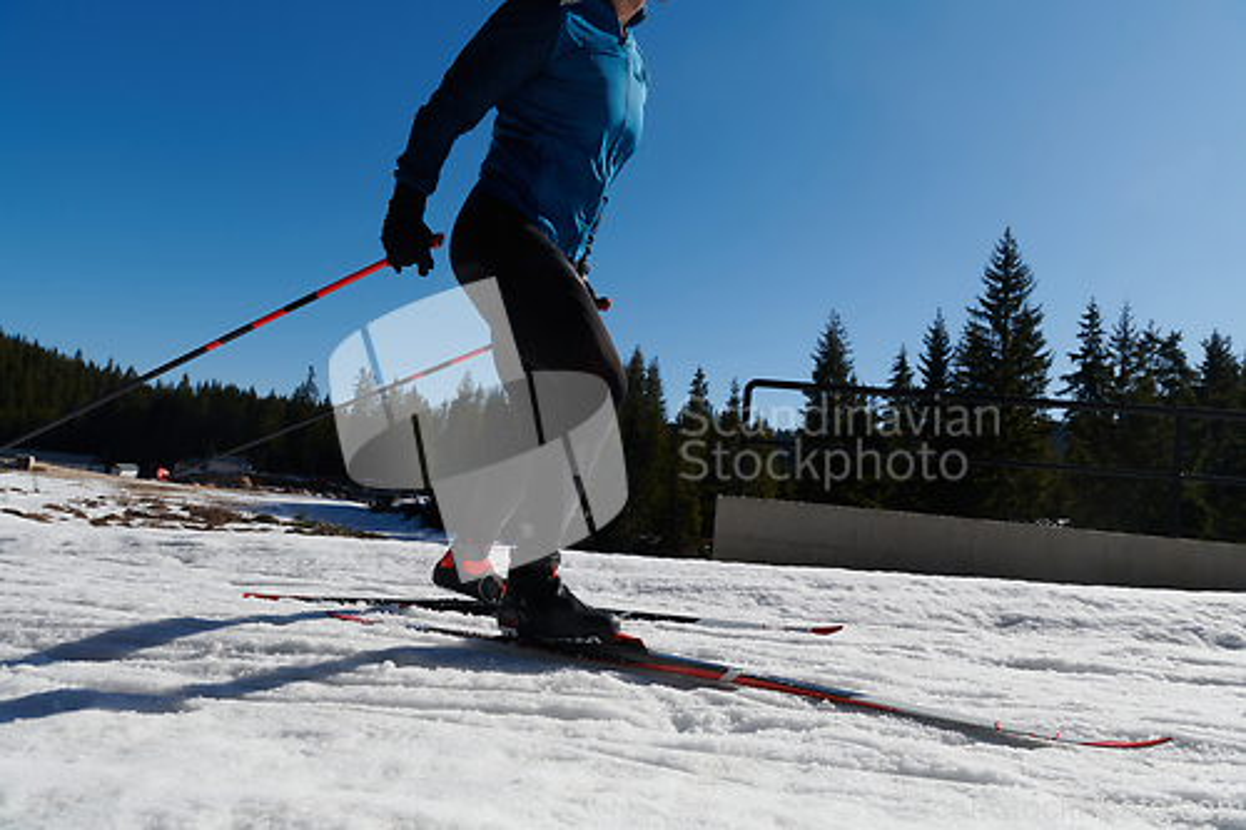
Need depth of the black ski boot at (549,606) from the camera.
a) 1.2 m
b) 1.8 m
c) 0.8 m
b) 1.8 m
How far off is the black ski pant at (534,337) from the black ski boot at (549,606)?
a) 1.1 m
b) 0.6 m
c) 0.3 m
b) 0.6 m
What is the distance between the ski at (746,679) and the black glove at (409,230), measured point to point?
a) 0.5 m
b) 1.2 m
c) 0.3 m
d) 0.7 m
b) 1.2 m
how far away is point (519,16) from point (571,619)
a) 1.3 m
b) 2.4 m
a) 1.3 m
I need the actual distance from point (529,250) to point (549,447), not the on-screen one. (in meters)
0.4 m
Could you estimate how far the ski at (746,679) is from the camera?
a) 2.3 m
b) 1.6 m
b) 1.6 m
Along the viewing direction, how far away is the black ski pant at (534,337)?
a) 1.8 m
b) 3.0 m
a) 1.8 m
